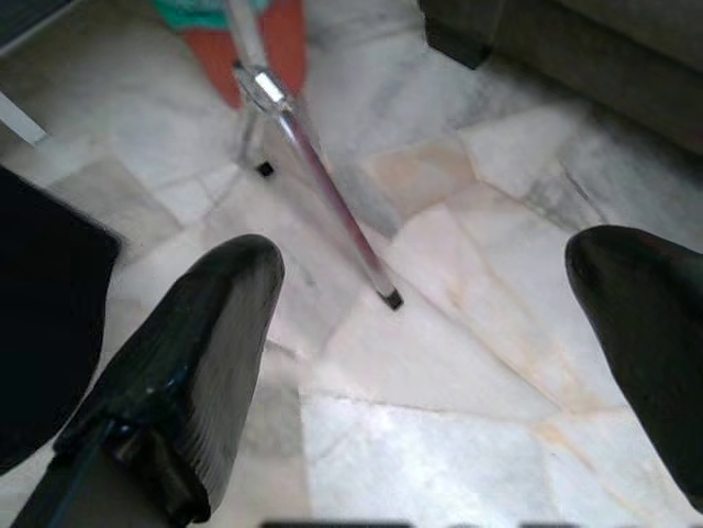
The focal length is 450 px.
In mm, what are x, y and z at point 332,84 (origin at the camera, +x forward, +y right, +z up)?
(886, -44, 347)

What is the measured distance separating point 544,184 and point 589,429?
0.402 m

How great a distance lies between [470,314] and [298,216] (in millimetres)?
332

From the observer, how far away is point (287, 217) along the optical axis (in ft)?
2.545

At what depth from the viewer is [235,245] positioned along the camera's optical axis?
93 millimetres

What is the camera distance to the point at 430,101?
0.859m

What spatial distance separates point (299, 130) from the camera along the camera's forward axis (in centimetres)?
49.7

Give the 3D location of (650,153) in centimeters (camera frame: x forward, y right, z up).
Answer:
(80.4, 53.7, 19.0)

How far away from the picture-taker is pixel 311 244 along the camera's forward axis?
2.463 feet

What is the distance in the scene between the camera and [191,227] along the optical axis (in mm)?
784

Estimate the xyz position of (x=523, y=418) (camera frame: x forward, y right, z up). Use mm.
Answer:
(628, 239, -226)

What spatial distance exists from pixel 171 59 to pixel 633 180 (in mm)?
933

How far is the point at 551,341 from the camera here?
66.7 cm

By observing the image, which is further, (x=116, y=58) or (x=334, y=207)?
(x=116, y=58)

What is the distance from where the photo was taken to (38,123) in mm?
890

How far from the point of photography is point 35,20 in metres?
0.693

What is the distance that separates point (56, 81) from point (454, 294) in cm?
92.1

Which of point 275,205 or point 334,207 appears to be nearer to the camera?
point 334,207

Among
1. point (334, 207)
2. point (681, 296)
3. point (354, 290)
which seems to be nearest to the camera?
point (681, 296)

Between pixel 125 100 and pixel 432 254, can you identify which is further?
pixel 125 100

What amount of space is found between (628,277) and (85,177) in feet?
3.143

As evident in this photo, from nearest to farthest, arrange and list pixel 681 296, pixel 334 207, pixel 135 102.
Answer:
pixel 681 296
pixel 334 207
pixel 135 102

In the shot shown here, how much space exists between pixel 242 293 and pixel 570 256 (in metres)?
0.074
